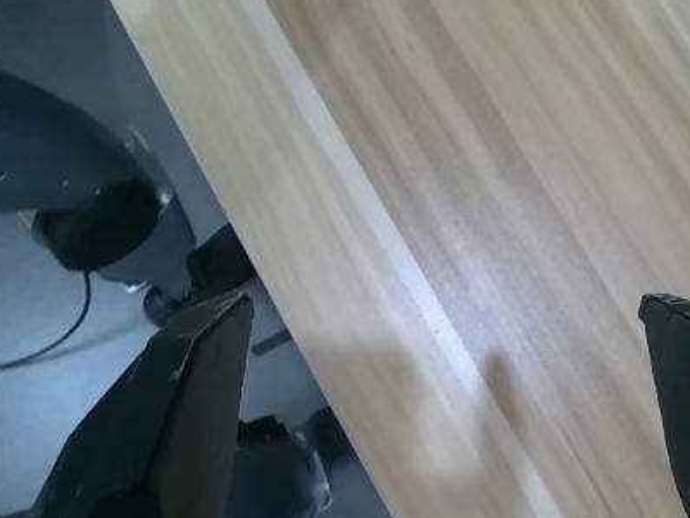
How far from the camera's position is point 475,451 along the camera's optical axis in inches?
9.52

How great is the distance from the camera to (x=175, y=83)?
10.63 inches

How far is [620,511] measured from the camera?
23.5 centimetres

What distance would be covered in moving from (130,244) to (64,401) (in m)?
0.444

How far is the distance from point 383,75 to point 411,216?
0.188ft

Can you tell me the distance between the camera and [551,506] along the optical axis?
0.778 ft

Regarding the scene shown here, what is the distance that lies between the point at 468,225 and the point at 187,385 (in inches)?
6.93

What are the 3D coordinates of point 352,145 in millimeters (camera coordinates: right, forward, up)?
(3, 263, 43)

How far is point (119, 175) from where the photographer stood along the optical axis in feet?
1.671

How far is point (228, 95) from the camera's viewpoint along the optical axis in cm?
26.8

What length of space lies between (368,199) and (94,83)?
0.760m

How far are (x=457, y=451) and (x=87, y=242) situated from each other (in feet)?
1.221

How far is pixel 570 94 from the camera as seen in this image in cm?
26.0

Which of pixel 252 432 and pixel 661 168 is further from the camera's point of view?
pixel 252 432

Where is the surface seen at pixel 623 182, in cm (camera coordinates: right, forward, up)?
(10.6, 25.3, 2.9)

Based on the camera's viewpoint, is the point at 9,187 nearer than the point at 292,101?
No

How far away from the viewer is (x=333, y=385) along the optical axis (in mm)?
248

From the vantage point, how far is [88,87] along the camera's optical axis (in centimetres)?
91.1

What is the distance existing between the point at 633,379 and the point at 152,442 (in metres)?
0.205

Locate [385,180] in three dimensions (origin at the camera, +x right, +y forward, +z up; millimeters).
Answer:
(16, 260, 30)
